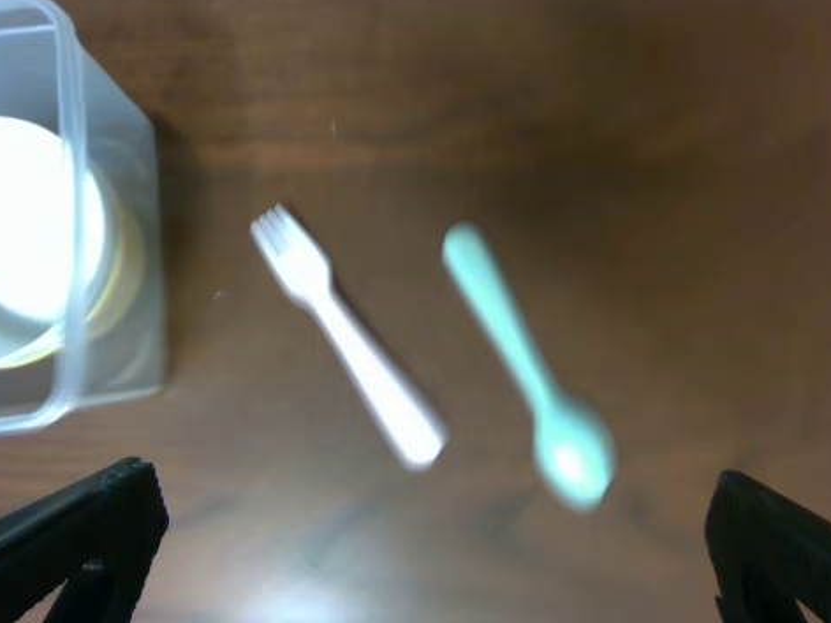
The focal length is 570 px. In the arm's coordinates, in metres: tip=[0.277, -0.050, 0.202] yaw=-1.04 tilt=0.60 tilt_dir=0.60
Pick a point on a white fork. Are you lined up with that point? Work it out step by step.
White fork: pixel (296, 259)
Going straight down, the gripper lands at: (446, 437)
Error right in the picture ≈ -0.083 m
Error up in the picture ≈ 0.095 m
Picture right, in the arm's axes = (cos(yaw), sin(yaw)) = (cos(-1.04), sin(-1.04)) = (0.506, -0.862)
Picture up, in the arm's axes = (-sin(yaw), cos(yaw)) = (0.862, 0.506)
Move = error right × picture right + error up × picture up = -0.083 × (0.506, -0.862) + 0.095 × (0.862, 0.506) = (0.040, 0.120) m
Target = tip + move = (0.277, -0.050) + (0.040, 0.120) = (0.317, 0.070) m
Distance to move = √(0.040² + 0.120²) = 0.126 m
Lined up (within 0.02 m)? 0.126 ≥ 0.02, so no
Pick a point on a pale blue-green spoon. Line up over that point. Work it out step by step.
Pale blue-green spoon: pixel (574, 453)
Going straight down, the gripper lands at: (446, 437)
Error right in the picture ≈ 0.066 m
Error up in the picture ≈ -0.008 m
Picture right, in the arm's axes = (cos(yaw), sin(yaw)) = (cos(-1.04), sin(-1.04)) = (0.506, -0.862)
Picture up, in the arm's axes = (-sin(yaw), cos(yaw)) = (0.862, 0.506)
Move = error right × picture right + error up × picture up = 0.066 × (0.506, -0.862) + (-0.008) × (0.862, 0.506) = (0.027, -0.061) m
Target = tip + move = (0.277, -0.050) + (0.027, -0.061) = (0.304, -0.111) m
Distance to move = √(0.027² + (-0.061)²) = 0.067 m
Lined up before the move (within 0.02 m)? 0.067 ≥ 0.02, so no
